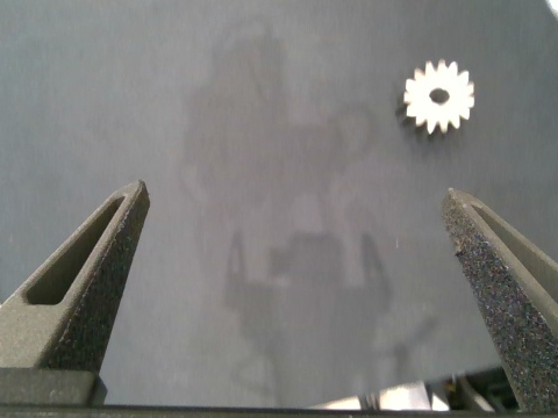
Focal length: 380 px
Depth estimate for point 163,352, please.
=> 32.1 cm
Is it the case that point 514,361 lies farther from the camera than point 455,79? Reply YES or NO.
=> NO
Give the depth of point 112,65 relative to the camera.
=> 33.3 cm
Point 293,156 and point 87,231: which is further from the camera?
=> Point 293,156
